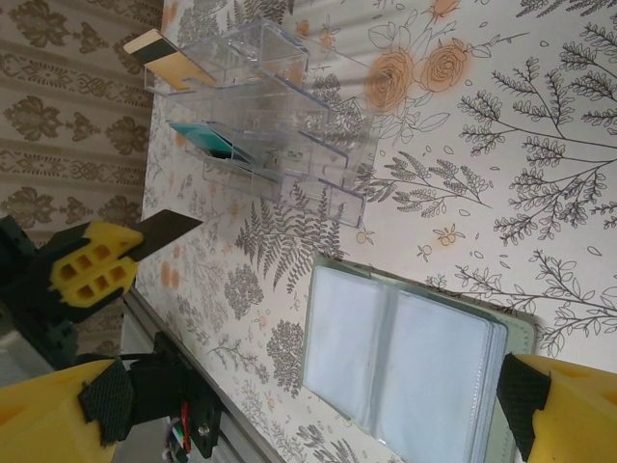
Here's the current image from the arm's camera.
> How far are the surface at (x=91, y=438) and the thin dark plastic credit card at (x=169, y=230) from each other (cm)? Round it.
22
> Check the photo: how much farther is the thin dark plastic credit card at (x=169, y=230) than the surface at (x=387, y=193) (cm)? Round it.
4
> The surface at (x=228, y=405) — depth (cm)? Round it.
39
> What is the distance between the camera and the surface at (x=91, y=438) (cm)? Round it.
8
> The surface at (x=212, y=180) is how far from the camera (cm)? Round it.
44
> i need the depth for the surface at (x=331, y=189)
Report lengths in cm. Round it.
28
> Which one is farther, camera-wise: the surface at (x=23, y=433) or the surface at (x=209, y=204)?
surface at (x=209, y=204)
